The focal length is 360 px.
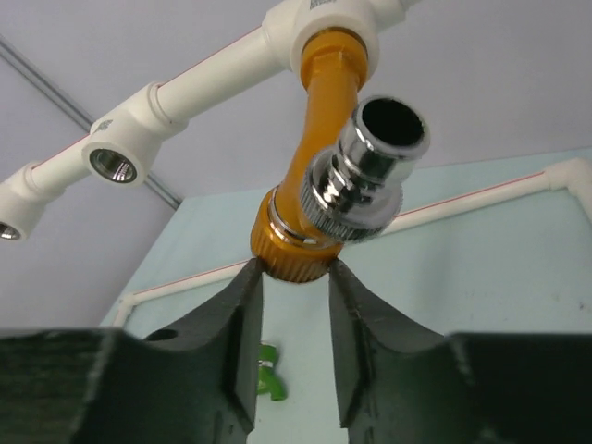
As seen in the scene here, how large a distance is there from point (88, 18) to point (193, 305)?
21.77 inches

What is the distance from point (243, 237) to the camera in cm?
78.4

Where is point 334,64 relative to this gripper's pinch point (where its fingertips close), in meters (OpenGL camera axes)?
(0.016, 0.087, -0.008)

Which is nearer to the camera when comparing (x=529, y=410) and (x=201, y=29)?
(x=529, y=410)

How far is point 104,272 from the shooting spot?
93.3 centimetres

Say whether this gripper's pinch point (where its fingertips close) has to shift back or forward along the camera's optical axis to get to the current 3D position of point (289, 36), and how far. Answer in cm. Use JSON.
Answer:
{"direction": "forward", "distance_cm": 4.2}

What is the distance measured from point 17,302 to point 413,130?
0.981 m

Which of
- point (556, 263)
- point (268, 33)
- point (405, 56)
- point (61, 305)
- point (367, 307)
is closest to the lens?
point (367, 307)

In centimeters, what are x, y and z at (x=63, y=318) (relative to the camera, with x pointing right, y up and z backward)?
(-57.0, -22.7, -86.1)

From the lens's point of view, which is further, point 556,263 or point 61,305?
point 61,305

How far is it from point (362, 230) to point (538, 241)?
440mm

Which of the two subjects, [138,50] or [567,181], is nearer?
[567,181]

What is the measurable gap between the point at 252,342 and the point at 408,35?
46.1cm

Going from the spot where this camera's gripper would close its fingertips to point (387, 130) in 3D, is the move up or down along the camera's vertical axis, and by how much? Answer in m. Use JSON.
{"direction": "up", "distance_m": 0.039}

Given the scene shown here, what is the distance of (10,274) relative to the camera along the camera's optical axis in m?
0.783

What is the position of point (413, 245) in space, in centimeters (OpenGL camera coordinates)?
(16.8, -3.1, -53.9)

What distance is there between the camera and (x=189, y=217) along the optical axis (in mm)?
979

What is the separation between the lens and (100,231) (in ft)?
3.041

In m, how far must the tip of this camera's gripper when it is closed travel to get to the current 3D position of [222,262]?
0.645

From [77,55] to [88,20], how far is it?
0.375 ft

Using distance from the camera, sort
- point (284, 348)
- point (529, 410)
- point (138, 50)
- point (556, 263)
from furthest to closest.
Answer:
point (138, 50) > point (284, 348) > point (556, 263) > point (529, 410)

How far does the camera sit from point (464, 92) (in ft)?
1.574

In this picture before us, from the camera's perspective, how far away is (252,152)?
758 millimetres

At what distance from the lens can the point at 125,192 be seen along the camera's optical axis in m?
0.973

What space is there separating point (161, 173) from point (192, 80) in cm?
82.4

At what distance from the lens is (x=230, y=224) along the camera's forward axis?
84.4cm

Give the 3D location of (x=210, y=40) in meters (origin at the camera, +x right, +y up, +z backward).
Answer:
(-0.140, 0.288, -0.561)
